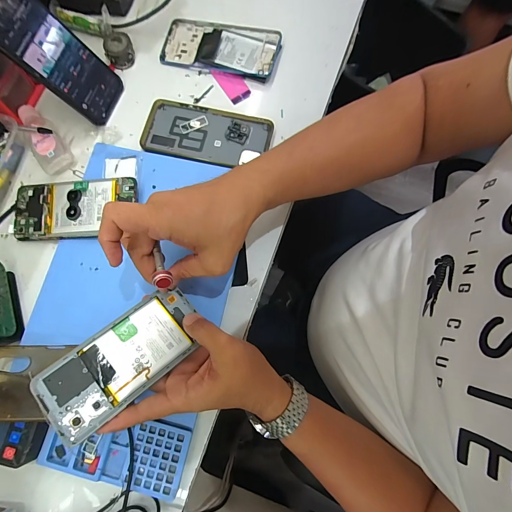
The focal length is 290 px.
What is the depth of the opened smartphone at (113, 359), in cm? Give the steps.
Opposite edges: (44, 416), (194, 310)
Physical span across the line of sight ≈ 18.0 cm
Span in pixels = √((194 - 44)² + (416 - 310)²) = 184 px
Depth = focal length × physical span / span in pixels = 290 × 18.0 / 184 = 28.4 cm
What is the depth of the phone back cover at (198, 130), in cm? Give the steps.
Opposite edges: (145, 122), (269, 147)
Physical span across the line of sight ≈ 16.8 cm
Span in pixels = √((269 - 145)² + (147 - 122)²) = 126 px
Depth = focal length × physical span / span in pixels = 290 × 16.8 / 126 = 38.7 cm
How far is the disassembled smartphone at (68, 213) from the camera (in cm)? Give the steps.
Opposite edges: (15, 210), (137, 201)
Physical span across the line of sight ≈ 15.2 cm
Span in pixels = √((137 - 15)² + (210 - 201)²) = 122 px
Depth = focal length × physical span / span in pixels = 290 × 15.2 / 122 = 36.1 cm
